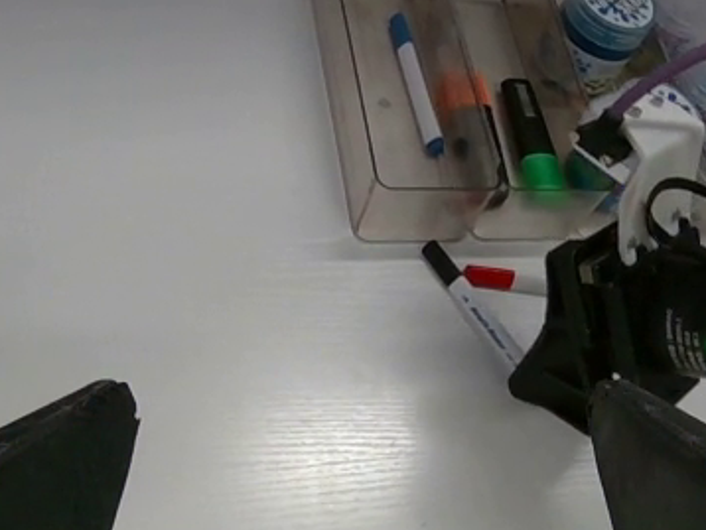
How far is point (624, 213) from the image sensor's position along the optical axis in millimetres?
344

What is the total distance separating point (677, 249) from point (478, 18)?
0.334 metres

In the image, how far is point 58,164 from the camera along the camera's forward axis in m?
0.466

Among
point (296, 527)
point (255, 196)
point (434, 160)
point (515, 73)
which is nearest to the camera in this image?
point (296, 527)

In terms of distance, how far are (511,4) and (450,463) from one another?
38.1 centimetres

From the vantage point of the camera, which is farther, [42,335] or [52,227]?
[52,227]

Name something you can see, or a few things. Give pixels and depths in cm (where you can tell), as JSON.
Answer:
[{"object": "clear tray", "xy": [385, 201]}, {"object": "orange highlighter", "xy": [454, 103], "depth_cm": 52.2}, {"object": "green highlighter", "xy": [529, 132], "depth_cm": 54.3}, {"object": "blue-capped pen", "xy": [415, 83], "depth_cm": 55.3}]

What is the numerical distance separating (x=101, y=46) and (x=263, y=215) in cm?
16.1

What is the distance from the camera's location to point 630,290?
34.8cm

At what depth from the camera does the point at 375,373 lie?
442 millimetres

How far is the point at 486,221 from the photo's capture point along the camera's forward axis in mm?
487

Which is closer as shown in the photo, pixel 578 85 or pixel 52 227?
pixel 52 227

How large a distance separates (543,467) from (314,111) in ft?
0.905

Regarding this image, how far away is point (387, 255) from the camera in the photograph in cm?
48.5

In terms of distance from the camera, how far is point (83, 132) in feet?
1.579

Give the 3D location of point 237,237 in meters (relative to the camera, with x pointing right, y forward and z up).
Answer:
(-0.068, 0.468, 0.016)

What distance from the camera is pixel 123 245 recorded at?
44.9 centimetres

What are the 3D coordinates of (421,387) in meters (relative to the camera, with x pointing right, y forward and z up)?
(0.040, 0.444, -0.071)
